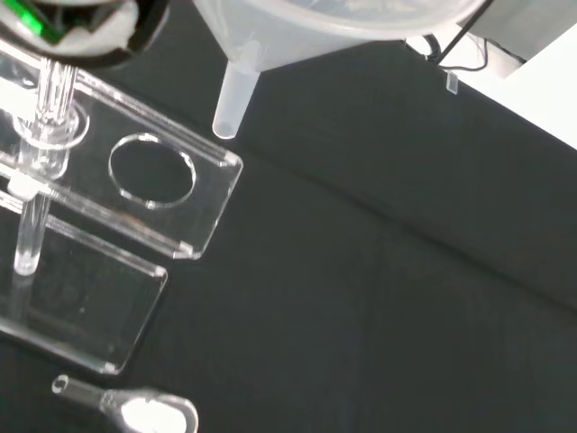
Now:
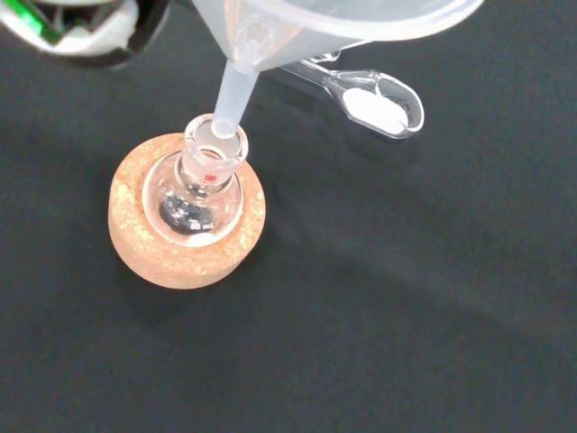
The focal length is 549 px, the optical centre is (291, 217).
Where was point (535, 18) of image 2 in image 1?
[329, 295]
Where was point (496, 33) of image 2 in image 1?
[289, 317]
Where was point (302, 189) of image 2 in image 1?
out of view
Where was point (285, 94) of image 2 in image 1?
[61, 414]
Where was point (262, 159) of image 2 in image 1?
out of view
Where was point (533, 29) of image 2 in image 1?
[325, 307]
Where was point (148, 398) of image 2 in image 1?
out of view
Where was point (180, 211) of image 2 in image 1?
out of view
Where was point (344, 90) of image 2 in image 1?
[122, 406]
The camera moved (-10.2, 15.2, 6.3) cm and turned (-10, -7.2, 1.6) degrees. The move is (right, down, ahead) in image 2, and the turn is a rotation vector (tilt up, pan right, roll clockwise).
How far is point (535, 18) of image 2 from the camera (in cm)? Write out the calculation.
Same point in image 1: (329, 295)
Lens distortion: small
Without the rotation = (329, 295) rotated by (10, 7.2, -1.6) degrees = (400, 197)
Shift in y = 197 - 18 = 179 px
Pixels from centre = 197 - 217 = -20 px
Depth = (focal length * move down - pixels from centre * move ahead) / shift = (549 * 15.2 - (-20) * 6.3) / 179 = (8344.8 - (-126)) / 179 = 8470.8 / 179 = 47.3 cm
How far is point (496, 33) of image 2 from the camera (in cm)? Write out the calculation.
Same point in image 1: (289, 317)
Lens distortion: small
Without the rotation = (289, 317) rotated by (10, 7.2, -1.6) degrees = (359, 219)
Shift in y = 219 - 33 = 186 px
Pixels from centre = 219 - 217 = 2 px
Depth = (focal length * move down - pixels from centre * move ahead) / shift = (549 * 15.2 - 2 * 6.3) / 186 = (8344.8 - 12.6) / 186 = 8332.2 / 186 = 44.8 cm
